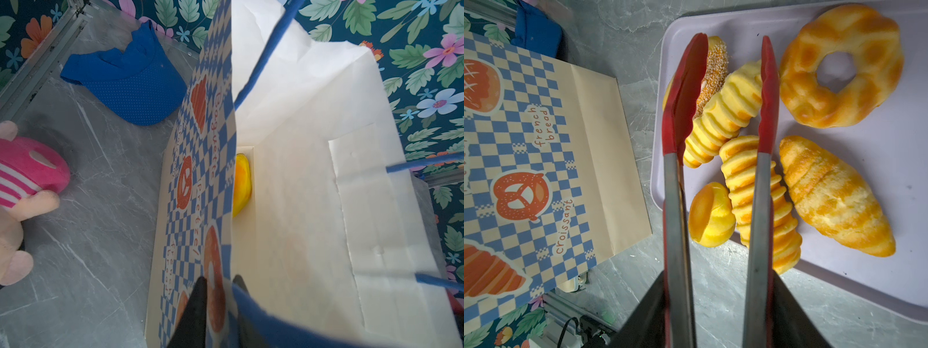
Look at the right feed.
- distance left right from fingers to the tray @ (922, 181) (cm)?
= 19.4 right
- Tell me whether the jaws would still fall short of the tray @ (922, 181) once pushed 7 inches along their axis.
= No.
